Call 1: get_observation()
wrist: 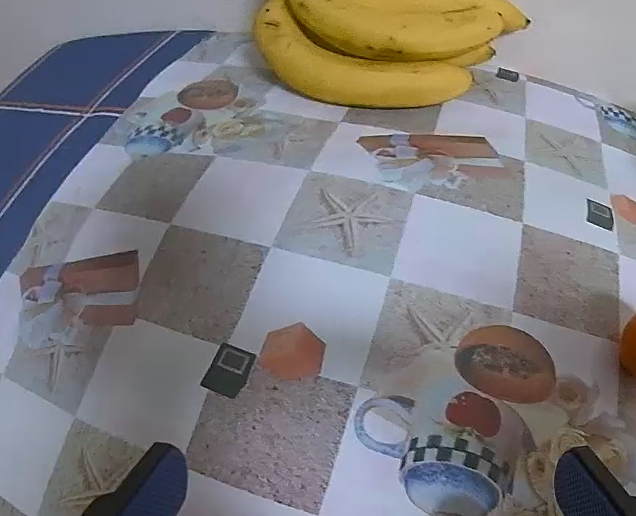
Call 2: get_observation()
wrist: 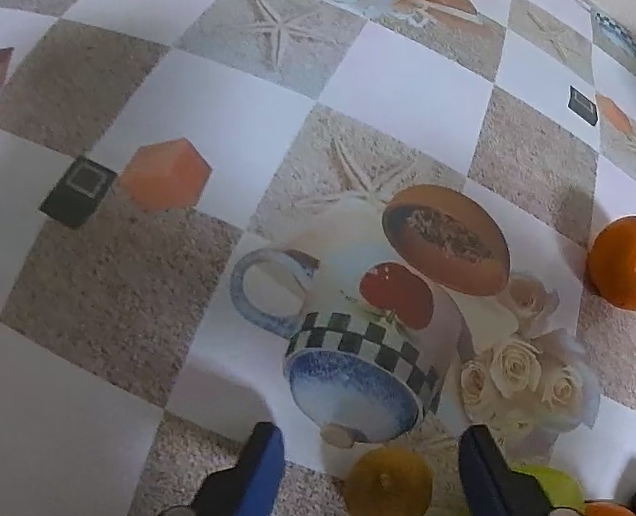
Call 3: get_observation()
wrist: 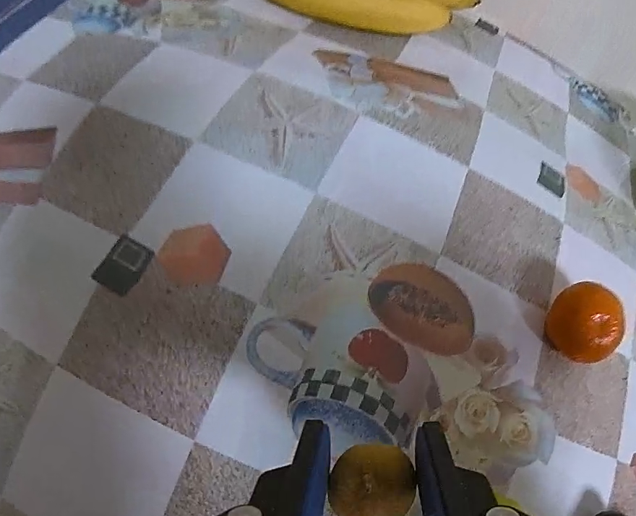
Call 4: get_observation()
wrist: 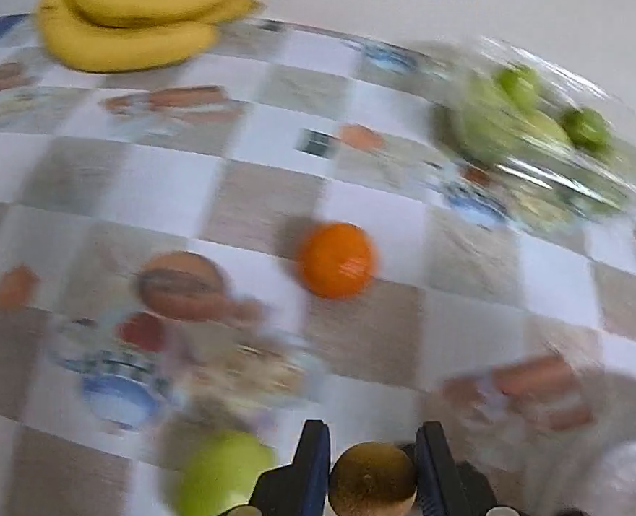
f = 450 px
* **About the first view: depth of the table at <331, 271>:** 235 mm.
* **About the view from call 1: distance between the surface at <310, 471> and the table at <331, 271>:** 103 mm.
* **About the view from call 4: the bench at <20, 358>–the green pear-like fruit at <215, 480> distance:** 132 mm.
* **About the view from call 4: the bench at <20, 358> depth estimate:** 195 mm.
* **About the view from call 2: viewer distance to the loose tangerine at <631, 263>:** 143 mm.
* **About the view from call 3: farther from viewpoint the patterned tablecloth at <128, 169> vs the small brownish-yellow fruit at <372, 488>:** The patterned tablecloth.
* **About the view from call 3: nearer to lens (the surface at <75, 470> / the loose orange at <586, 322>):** The surface at <75, 470>.
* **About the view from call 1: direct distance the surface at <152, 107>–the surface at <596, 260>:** 351 mm.
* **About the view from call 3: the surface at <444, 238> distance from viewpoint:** 215 mm.
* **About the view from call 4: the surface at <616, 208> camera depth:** 291 mm.
